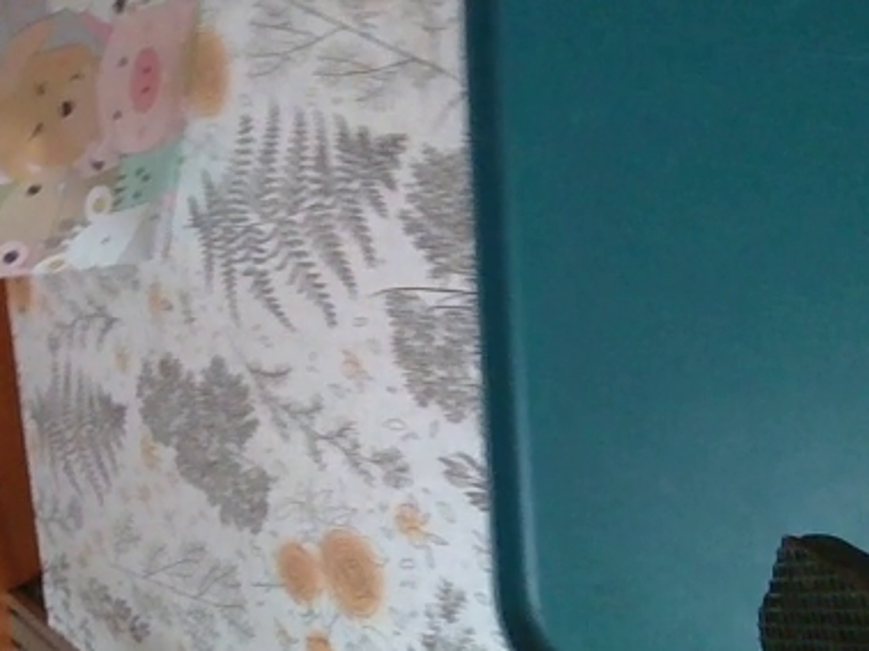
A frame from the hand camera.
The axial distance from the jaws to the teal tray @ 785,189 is 139 mm.
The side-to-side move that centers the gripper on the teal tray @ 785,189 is 112 mm right.
